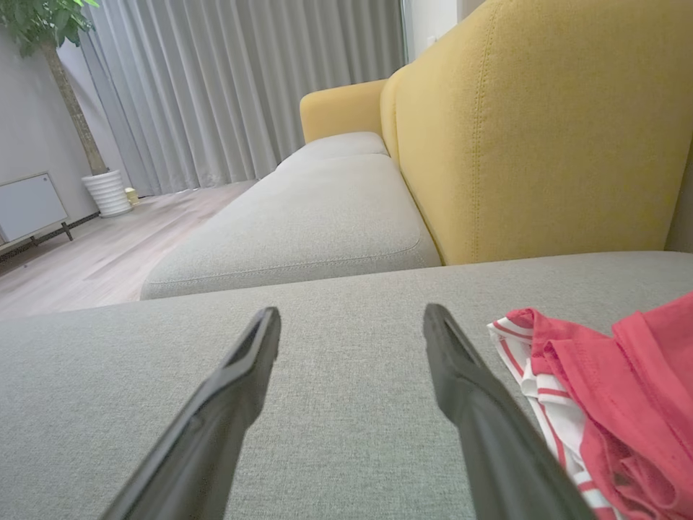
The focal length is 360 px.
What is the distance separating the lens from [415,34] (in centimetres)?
266.3

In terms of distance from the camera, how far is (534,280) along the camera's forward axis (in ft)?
1.176

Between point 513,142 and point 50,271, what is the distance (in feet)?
7.892

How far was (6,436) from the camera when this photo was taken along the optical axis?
9.87 inches

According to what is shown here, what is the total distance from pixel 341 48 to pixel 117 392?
12.055ft

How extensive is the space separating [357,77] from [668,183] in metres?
3.379

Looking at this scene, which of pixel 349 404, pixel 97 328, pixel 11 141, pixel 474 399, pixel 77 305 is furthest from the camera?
pixel 11 141

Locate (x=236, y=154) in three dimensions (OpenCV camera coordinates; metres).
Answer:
(-1.116, -1.069, 3.710)

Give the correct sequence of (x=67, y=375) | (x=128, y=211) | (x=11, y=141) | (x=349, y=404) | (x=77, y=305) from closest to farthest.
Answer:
(x=349, y=404) < (x=67, y=375) < (x=77, y=305) < (x=11, y=141) < (x=128, y=211)

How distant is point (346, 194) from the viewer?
0.860 metres

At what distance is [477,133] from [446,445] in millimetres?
411

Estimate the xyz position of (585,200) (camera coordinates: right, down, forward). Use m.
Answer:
(0.321, -0.080, 0.479)

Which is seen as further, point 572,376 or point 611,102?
point 611,102

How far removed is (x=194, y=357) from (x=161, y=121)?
3974mm

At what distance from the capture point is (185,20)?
327.1 centimetres

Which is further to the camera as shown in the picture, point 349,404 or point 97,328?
point 97,328

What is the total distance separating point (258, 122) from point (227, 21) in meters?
0.849

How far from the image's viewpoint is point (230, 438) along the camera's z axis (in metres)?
0.069

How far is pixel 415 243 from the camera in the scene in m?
0.619

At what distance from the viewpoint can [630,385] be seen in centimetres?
17.0

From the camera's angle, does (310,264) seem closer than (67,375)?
No

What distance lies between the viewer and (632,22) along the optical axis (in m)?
0.408

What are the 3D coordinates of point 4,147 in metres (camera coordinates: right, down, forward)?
(-2.409, -0.795, 2.485)
